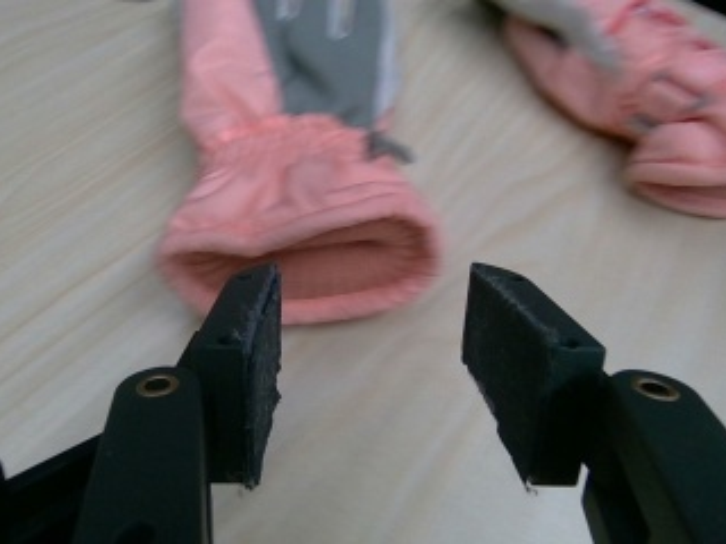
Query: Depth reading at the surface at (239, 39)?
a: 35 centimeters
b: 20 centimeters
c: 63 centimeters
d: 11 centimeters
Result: b
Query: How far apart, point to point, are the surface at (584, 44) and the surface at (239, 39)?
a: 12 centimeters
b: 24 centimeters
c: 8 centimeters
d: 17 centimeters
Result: d
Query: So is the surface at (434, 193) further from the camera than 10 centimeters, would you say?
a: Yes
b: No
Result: a
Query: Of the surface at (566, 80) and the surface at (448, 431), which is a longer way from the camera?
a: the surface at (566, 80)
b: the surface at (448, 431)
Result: a
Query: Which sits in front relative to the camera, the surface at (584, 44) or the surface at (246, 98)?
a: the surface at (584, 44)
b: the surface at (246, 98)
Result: b
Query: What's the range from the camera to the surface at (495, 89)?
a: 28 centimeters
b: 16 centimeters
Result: a
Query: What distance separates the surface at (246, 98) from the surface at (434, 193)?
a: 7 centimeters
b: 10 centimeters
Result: b
